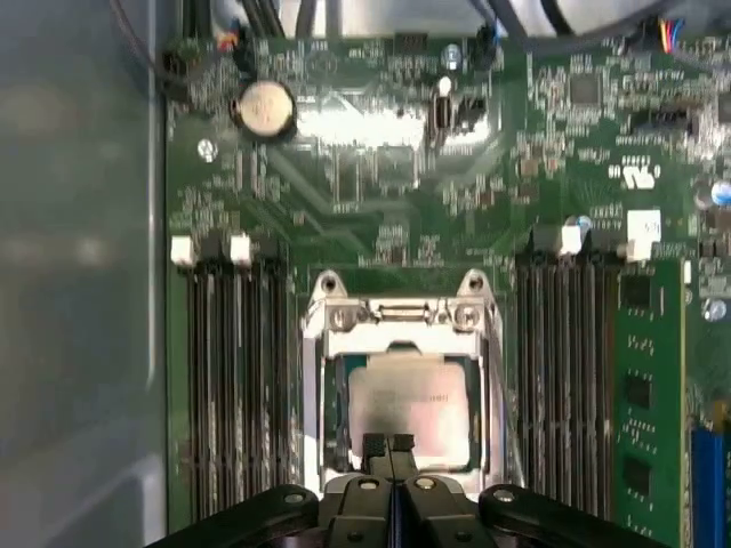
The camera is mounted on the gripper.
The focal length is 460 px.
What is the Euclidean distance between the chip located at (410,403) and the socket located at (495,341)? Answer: About 39 millimeters, straight-line.
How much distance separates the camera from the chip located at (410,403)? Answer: I'd say 165 millimeters.
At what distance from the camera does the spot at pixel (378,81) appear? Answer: Approximately 175 millimeters.
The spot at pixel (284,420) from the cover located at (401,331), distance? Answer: About 56 millimeters apart.
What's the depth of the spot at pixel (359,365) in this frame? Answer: Its depth is about 166 millimeters.
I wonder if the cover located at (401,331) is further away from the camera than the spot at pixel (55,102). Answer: yes
